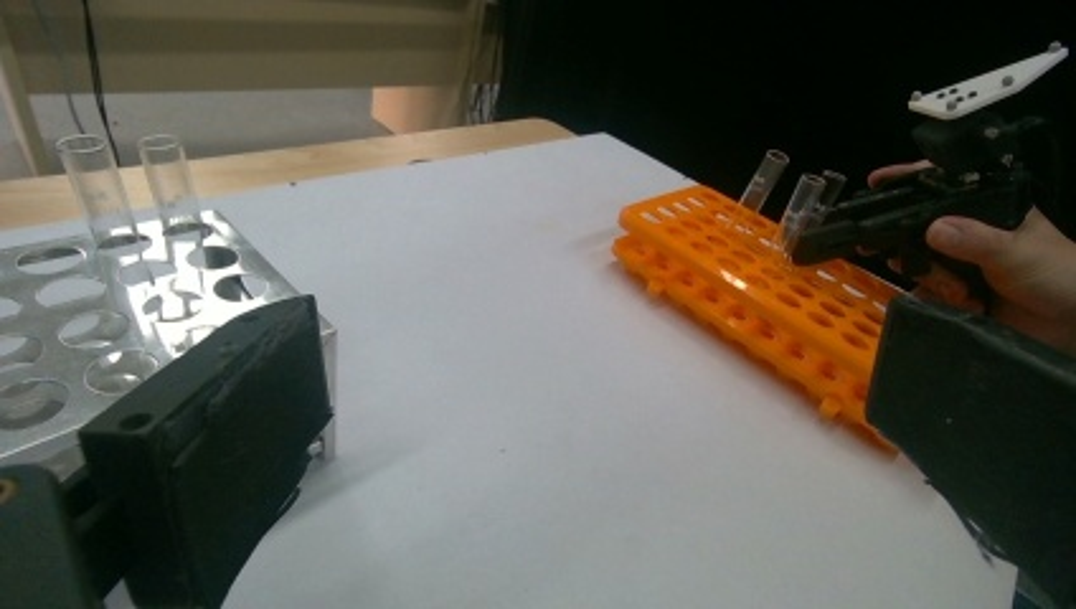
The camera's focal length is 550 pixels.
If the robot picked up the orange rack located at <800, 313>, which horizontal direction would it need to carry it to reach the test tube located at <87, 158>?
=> left
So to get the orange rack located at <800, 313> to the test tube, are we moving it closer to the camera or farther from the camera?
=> closer
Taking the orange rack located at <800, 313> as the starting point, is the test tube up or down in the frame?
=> up
